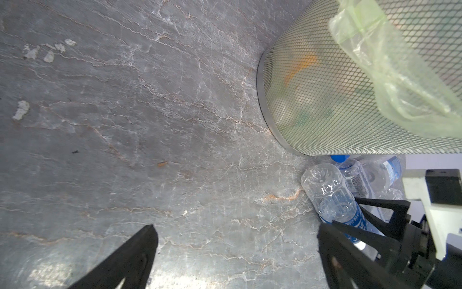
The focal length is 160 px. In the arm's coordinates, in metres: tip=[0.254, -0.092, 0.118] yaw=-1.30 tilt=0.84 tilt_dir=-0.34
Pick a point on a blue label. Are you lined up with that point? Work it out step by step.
Blue label: at (356, 222)
Where the gripper would land if lowered straight down: (180, 207)
Offset right in the image ≈ 0.262 m
Offset up in the image ≈ -0.036 m
Image right, in the arm's axes = (cos(yaw), sin(yaw)) = (cos(-1.30), sin(-1.30)) = (0.267, -0.964)
Image up, in the arm's axes = (-sin(yaw), cos(yaw)) = (0.964, 0.267)
Move = offset right × image right + offset up × image up = 0.262 × (0.267, -0.964) + (-0.036) × (0.964, 0.267) = (0.035, -0.262) m
Goal = tip + move = (0.254, -0.092) + (0.035, -0.262) = (0.289, -0.354) m
Distance to move = √(0.035² + (-0.262)²) = 0.264 m
Lined up (within 0.02 m)? 0.264 ≥ 0.02, so no
